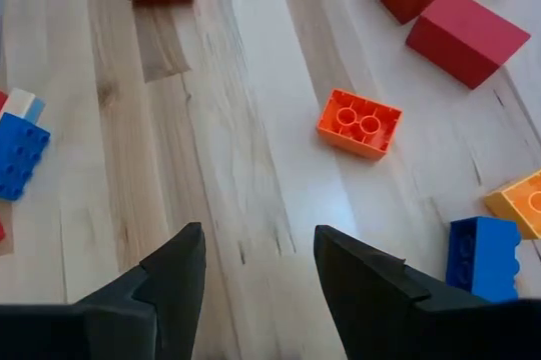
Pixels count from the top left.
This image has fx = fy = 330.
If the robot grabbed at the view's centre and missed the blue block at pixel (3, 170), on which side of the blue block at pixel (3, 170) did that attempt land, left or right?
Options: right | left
right
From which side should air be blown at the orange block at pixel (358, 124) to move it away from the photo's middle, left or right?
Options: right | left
left
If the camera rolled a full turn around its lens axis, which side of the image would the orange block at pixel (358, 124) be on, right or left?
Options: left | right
right
